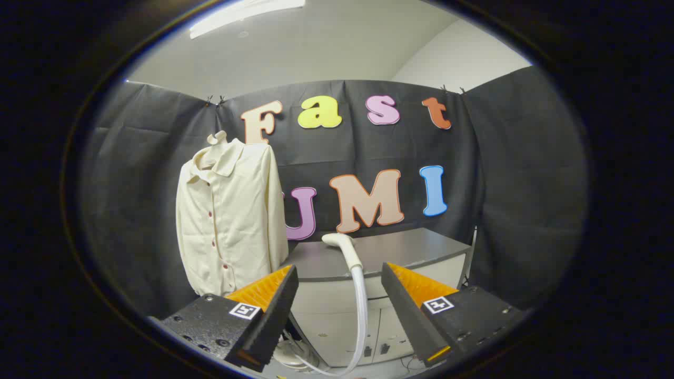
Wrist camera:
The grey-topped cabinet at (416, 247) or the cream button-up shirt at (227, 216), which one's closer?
The cream button-up shirt
